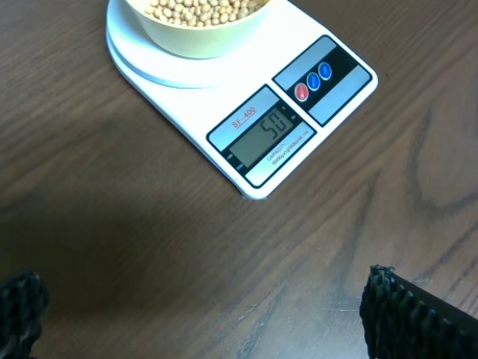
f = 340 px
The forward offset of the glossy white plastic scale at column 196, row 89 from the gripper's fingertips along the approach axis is 19.1 centimetres.
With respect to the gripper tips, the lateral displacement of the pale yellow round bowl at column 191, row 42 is 1.0 centimetres left.
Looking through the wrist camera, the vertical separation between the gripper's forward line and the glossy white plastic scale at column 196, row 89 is 1.5 centimetres up.
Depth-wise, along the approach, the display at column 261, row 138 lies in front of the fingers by 16.6 centimetres.
